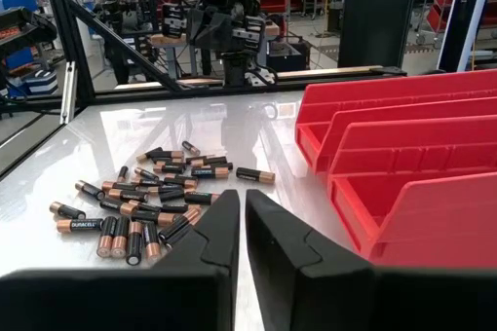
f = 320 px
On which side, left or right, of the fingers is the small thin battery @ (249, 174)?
Right
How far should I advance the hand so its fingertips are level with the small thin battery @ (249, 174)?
0.27 meters
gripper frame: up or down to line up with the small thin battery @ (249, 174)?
Down
